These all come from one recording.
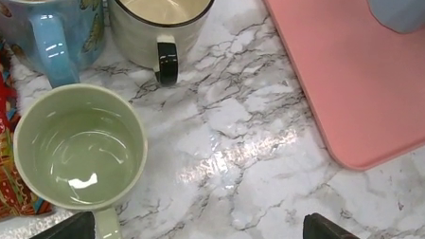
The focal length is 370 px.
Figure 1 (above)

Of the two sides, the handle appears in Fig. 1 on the left.
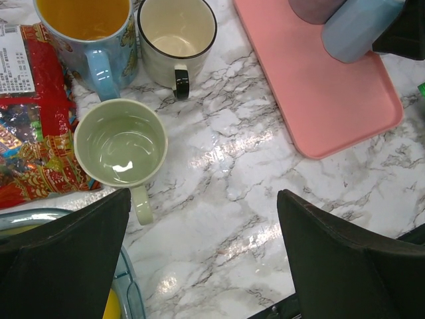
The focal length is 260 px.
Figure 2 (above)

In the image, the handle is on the left.
